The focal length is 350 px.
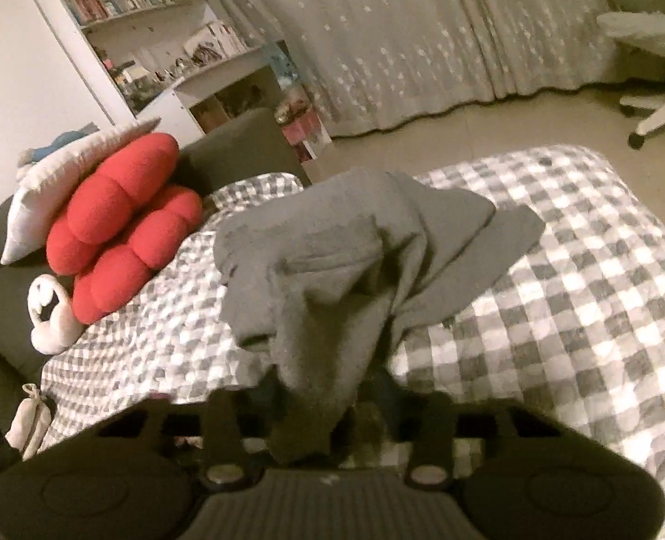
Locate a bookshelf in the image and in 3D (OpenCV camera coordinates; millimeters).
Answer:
[152,40], at (-946, -1244, 1366)

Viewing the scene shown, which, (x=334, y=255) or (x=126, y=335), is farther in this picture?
(x=126, y=335)

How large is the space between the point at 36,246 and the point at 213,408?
2.638 ft

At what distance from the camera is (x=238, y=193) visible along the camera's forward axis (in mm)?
695

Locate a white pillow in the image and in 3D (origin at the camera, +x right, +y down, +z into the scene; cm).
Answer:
(68, 176), at (-48.6, -18.2, 48.8)

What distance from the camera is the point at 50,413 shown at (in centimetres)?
42.5

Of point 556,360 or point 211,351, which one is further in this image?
point 211,351

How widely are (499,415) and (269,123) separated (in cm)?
76.9

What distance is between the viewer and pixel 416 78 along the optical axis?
5.057ft

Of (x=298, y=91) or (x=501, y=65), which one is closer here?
(x=501, y=65)

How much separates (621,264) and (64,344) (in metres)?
0.868

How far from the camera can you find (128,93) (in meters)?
1.097

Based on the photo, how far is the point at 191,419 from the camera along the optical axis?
7.6 centimetres

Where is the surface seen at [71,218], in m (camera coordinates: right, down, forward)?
(-0.458, -0.099, 0.481)

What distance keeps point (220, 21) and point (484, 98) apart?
1.491 m

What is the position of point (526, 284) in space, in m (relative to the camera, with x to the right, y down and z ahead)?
(0.135, 0.008, 0.215)

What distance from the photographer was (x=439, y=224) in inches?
10.61

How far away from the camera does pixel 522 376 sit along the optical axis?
0.171 meters

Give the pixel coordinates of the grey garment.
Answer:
(339, 270)

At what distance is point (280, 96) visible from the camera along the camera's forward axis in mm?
1783
